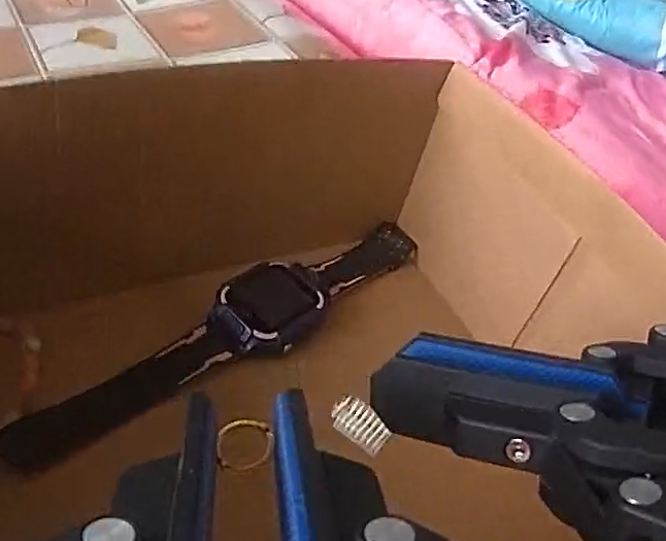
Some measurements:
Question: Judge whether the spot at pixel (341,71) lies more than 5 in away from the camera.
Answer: Yes.

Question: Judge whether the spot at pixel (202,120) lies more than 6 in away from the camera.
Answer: Yes.

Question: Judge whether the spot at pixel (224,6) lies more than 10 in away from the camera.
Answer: Yes.

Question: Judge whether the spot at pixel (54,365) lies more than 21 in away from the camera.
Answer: No.

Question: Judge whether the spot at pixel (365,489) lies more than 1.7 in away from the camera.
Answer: Yes.

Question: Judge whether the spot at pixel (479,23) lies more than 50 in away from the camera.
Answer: No.

